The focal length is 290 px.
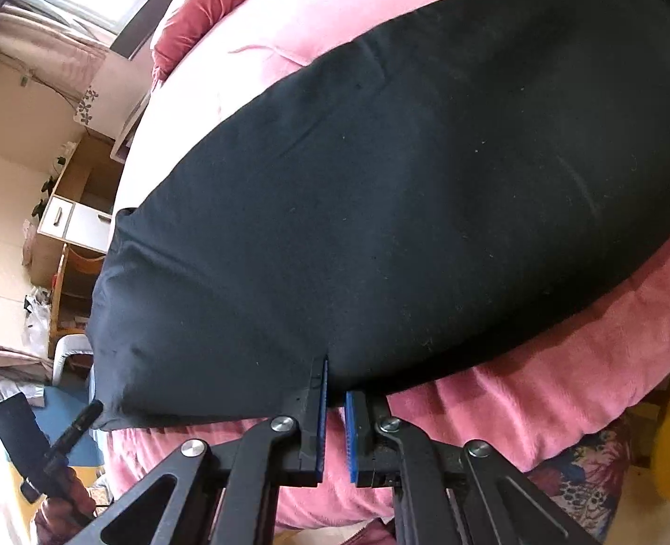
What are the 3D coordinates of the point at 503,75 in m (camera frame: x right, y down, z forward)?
(0.089, -0.105, 0.107)

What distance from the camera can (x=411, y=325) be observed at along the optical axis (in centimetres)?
10.8

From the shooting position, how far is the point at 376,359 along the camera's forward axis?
11.1 cm

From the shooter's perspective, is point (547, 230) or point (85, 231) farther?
point (85, 231)

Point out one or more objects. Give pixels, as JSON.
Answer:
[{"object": "chair", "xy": [77, 268]}]

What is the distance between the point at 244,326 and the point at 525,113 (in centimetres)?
18.7

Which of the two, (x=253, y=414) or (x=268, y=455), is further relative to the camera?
(x=253, y=414)

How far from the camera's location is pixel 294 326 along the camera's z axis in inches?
5.40

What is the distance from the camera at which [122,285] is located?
243 millimetres

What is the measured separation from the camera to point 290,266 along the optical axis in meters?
0.144

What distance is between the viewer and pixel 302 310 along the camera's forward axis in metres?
0.136

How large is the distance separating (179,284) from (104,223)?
1581mm

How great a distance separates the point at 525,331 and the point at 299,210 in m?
0.125

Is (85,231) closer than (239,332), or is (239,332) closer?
(239,332)

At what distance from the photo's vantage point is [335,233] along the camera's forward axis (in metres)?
0.134

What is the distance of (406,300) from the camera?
110mm

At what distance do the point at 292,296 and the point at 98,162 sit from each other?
2.181 m

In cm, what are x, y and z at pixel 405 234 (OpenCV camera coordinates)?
(2.8, -1.5, 11.5)
